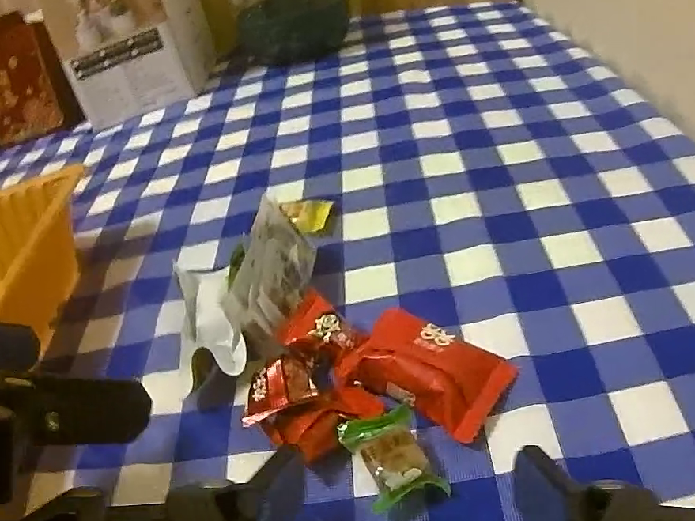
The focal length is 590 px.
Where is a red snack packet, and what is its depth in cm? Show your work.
Location: (416, 363)
Edges: (365, 344), (493, 405)
Span in pixels = √((493 - 365)² + (405 - 344)²) = 142 px
Actual span ≈ 6.0 cm
Distance = focal length × actual span / span in pixels = 590 × 6.0 / 142 = 24.9 cm
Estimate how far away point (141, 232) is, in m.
0.394
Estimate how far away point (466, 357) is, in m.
0.244
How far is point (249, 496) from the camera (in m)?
0.099
